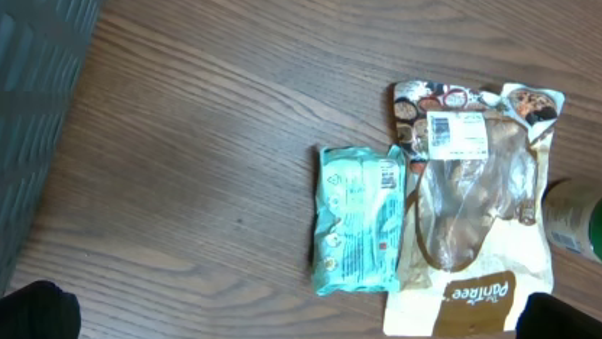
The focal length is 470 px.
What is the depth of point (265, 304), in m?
0.397
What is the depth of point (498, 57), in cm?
42.7
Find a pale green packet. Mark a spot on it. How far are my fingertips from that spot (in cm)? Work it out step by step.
Where the fingertips would meet: at (290, 311), depth ≈ 9.5 cm
Pale green packet: at (362, 174), depth ≈ 38.2 cm
Forward = object depth - fingertip depth = 38.2 - 9.5 = 28.7 cm
Right of the fingertips ≈ 5.5 cm
Down from the fingertips ≈ -1.0 cm
Distance = sqrt(forward^2 + right^2 + down^2) = sqrt(28.7^2 + 5.5^2 + (-1.0)^2) = 29.2 cm
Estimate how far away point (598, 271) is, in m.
0.462
